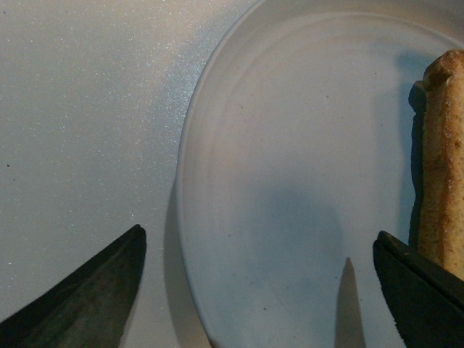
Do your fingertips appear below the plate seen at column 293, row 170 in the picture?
Yes.
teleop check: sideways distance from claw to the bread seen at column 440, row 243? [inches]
About 2.7 in right, I think.
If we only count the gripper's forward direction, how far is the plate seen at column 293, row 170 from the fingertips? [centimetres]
Looks like 2.5 cm.
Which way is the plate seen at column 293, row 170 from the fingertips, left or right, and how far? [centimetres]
Approximately 1.7 cm right.
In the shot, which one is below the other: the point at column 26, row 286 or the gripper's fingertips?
The point at column 26, row 286 appears below the gripper's fingertips in the shot.
